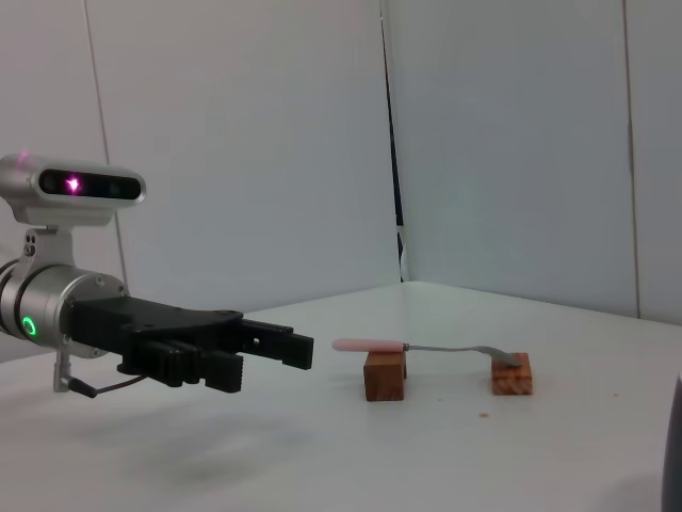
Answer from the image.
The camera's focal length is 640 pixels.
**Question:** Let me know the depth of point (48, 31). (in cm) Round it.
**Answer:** Roughly 75 cm from the viewpoint.

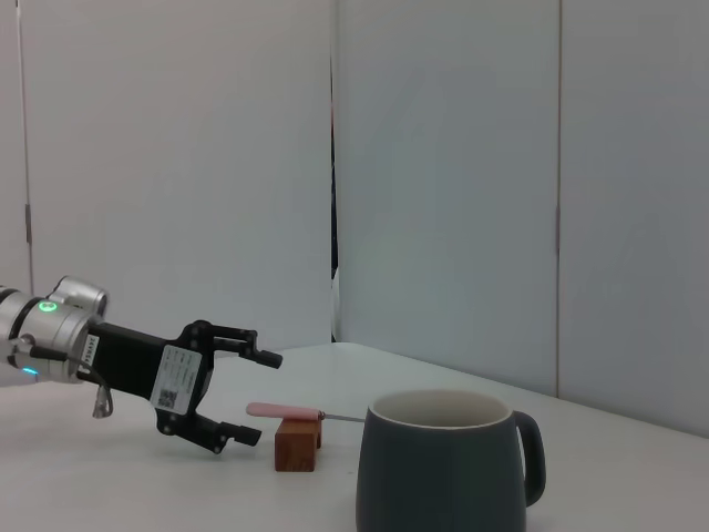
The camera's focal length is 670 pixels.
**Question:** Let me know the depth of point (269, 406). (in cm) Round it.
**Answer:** Roughly 54 cm from the viewpoint.

